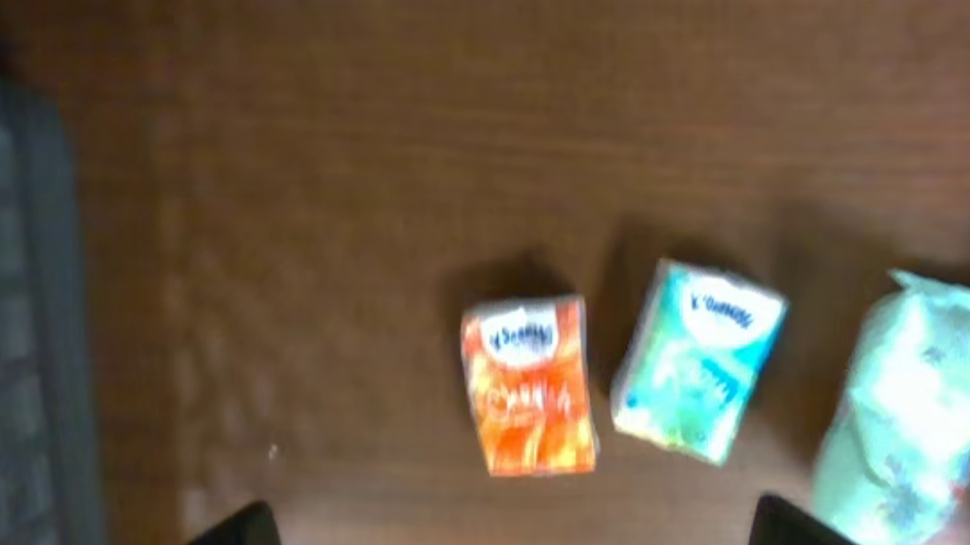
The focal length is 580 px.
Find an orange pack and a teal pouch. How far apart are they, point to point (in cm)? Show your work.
Orange pack: pixel (524, 334), depth ≈ 25.0 cm
Teal pouch: pixel (710, 316), depth ≈ 23.8 cm
Difference across the image ≈ 7.7 cm
Depth difference = 25.0 - 23.8 = 1.2 cm
Total distance = √(difference across the image² + depth difference²) = √(7.7² + 1.2²) = 7.8 cm
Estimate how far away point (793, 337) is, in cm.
26.6
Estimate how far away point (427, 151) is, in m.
0.27
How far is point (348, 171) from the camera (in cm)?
27.2
